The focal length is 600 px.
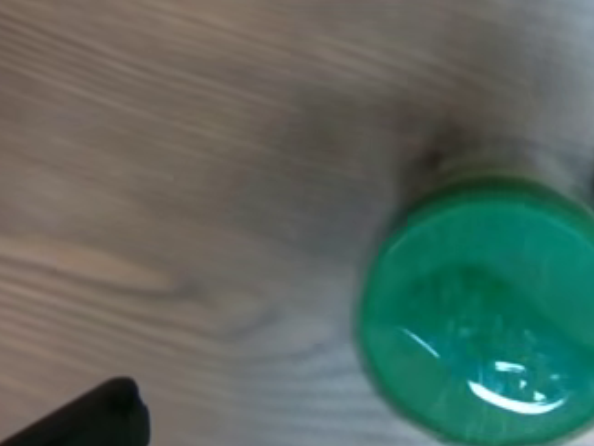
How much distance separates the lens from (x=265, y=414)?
0.27 meters

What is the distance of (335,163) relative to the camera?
0.22 metres

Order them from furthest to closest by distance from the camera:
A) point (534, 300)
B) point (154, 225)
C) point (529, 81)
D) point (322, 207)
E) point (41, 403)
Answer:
1. point (41, 403)
2. point (154, 225)
3. point (322, 207)
4. point (529, 81)
5. point (534, 300)

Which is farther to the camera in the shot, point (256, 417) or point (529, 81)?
point (256, 417)

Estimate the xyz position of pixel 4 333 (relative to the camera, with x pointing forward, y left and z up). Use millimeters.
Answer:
(297, 129, -50)

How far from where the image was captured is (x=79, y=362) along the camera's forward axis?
0.948 feet

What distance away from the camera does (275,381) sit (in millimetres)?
258

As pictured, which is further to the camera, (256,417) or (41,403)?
(41,403)

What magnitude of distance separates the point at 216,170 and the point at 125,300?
7.4cm

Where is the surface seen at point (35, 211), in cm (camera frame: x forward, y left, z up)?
(27.1, 10.7, 0.5)

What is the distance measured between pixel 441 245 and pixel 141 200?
154 mm

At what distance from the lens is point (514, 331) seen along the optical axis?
0.13 m

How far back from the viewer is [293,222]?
23.3 centimetres

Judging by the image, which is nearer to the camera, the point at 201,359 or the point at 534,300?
the point at 534,300

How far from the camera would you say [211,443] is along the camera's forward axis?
0.28 meters

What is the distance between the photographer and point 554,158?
0.19m

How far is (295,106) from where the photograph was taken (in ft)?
0.72

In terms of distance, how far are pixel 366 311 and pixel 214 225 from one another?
0.12 meters

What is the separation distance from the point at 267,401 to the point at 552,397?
6.05 inches

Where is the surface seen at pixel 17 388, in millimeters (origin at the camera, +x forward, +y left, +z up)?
(305, 127, -76)

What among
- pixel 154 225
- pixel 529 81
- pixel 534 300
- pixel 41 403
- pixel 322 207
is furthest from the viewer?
pixel 41 403

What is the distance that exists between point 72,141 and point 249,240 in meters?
0.08

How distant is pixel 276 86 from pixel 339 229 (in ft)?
0.19
